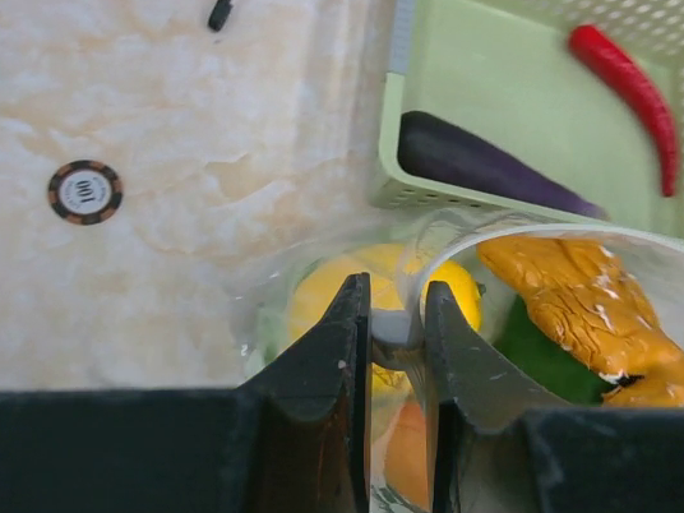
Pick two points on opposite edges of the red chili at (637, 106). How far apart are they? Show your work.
Actual size ≈ 14.4 cm
Edges: (585, 25), (678, 169)
Size in the image = √((678 - 585)² + (169 - 25)²) = 171 px
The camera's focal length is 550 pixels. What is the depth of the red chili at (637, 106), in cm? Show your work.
Distance from the camera = focal length · actual size / size in the image = 550 · 14.4 / 171 = 46.3 cm
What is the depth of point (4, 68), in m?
0.33
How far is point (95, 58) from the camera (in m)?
0.34
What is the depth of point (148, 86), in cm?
35.1
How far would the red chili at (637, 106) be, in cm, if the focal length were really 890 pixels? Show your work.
Distance from the camera = focal length · actual size / size in the image = 890 · 14.4 / 171 = 74.9 cm
